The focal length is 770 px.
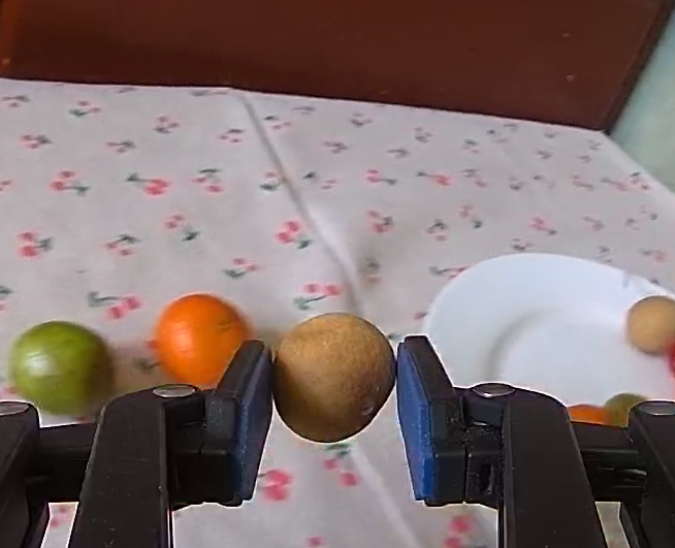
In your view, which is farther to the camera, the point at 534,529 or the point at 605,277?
the point at 605,277

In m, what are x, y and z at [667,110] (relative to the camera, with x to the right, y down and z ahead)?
(0.248, -0.117, 0.530)

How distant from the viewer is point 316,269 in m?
0.319

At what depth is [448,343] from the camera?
29.9 cm

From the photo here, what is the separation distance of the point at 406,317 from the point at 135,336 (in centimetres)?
11.3

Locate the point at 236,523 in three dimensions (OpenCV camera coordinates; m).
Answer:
(-0.030, 0.076, 0.224)

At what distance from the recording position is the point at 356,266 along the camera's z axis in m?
0.329

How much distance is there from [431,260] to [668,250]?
0.602ft

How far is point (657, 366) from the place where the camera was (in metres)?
0.342

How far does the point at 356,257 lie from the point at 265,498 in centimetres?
13.0

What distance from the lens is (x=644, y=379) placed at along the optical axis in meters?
0.333

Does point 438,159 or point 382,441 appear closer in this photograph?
point 382,441

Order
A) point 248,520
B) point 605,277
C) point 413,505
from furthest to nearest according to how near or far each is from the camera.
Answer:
point 605,277, point 413,505, point 248,520

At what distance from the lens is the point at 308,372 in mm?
144

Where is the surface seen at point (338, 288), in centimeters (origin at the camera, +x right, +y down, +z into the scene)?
(0.0, 0.6, 31.1)

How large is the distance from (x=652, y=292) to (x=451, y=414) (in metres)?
0.300

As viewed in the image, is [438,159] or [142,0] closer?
[142,0]

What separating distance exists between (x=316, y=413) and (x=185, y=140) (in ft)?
0.808

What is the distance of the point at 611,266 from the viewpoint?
0.377 meters

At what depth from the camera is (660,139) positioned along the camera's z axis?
53.7 cm

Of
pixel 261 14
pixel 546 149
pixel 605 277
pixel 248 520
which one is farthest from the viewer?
pixel 546 149

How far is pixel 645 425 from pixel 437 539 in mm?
161

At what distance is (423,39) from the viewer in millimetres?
461
